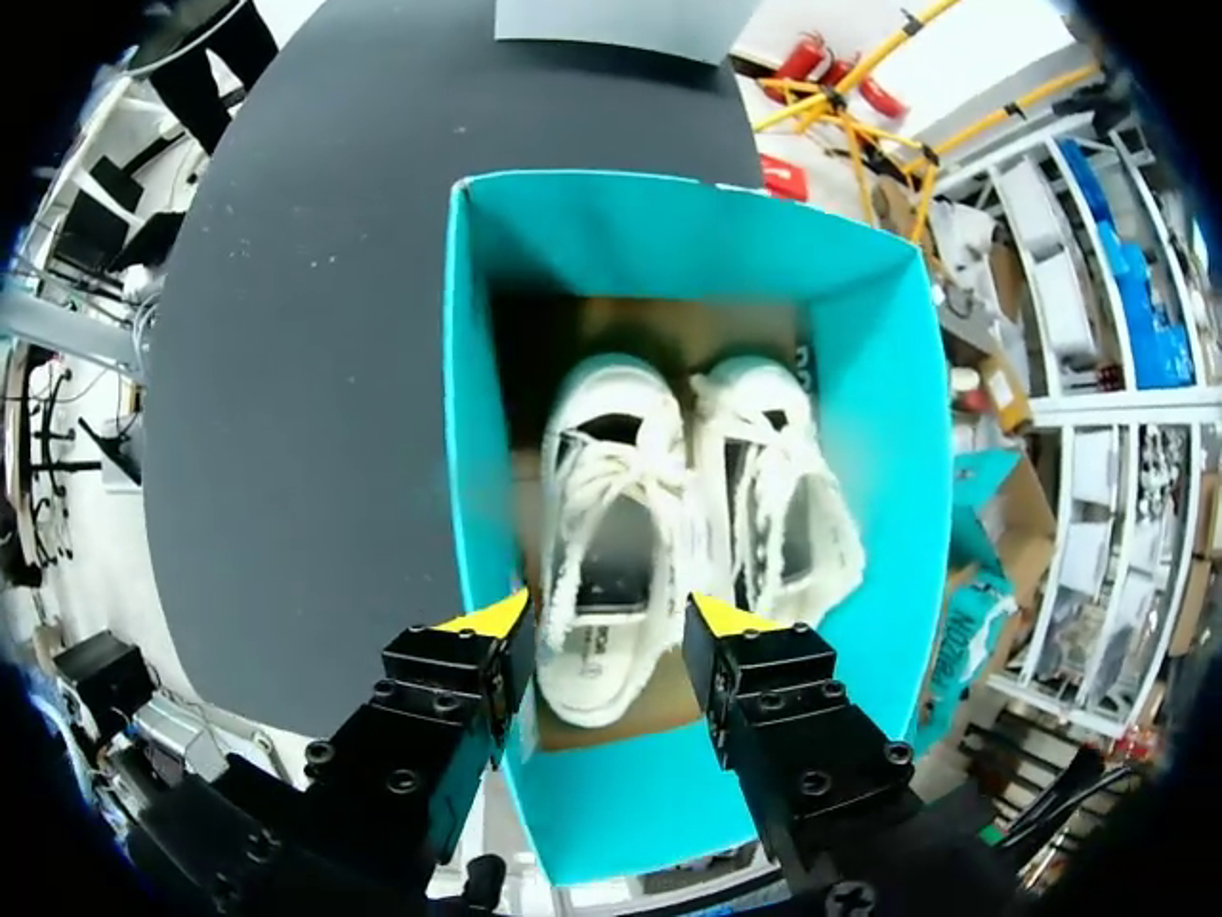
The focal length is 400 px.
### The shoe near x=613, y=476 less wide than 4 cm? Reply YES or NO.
NO

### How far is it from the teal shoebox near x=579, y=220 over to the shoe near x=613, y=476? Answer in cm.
About 13.8 cm, straight-line.

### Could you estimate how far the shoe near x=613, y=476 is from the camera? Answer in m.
Roughly 0.221 m from the viewpoint.

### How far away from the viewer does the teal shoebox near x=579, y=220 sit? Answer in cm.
18.1 cm, roughly.

